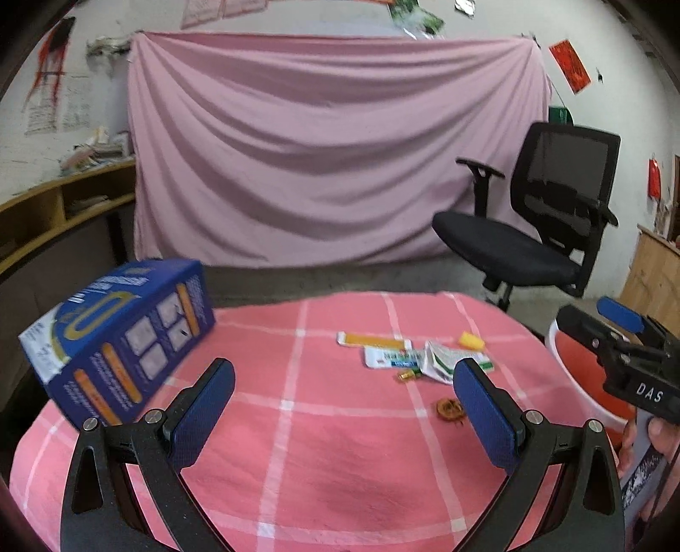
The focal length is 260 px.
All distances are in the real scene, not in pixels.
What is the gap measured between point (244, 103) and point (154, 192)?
18.84 inches

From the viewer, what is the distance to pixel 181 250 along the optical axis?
908 mm

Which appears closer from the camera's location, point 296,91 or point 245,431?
point 245,431

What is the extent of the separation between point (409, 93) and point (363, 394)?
1.042m

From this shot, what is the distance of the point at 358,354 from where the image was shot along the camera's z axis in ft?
0.814

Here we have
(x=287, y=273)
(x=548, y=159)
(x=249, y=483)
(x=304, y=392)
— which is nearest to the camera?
(x=249, y=483)

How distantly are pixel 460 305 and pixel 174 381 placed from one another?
350mm

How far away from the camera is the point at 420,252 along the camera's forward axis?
105.9 centimetres

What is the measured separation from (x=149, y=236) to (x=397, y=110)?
109.0cm

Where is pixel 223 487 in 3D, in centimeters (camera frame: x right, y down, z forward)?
(-7.1, 12.2, 11.0)

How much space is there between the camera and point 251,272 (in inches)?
44.26

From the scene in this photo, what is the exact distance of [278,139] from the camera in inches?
31.74

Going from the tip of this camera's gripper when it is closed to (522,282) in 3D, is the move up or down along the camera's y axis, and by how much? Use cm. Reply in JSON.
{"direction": "up", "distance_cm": 4.3}

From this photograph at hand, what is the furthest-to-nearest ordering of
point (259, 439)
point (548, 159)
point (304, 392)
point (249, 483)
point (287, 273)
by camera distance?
point (287, 273) → point (548, 159) → point (304, 392) → point (259, 439) → point (249, 483)

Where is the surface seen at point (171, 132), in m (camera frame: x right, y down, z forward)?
(-0.650, -0.586, 0.708)

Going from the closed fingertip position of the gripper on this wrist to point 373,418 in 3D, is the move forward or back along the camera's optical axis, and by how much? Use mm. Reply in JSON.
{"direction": "forward", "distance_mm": 45}

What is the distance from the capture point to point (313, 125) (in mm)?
809

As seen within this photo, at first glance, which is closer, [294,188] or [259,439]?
[259,439]

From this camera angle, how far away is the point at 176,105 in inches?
26.01

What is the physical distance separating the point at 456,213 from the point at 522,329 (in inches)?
25.28

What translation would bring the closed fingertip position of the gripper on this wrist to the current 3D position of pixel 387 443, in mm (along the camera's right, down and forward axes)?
(32, 74, 25)

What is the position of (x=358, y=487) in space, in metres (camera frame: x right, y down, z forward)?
(0.010, 0.121, 0.122)

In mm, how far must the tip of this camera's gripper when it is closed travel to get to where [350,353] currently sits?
124

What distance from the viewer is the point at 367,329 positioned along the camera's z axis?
285 millimetres

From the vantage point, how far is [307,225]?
3.164ft

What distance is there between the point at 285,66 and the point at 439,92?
0.602 metres

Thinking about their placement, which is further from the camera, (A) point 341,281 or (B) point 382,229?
(A) point 341,281
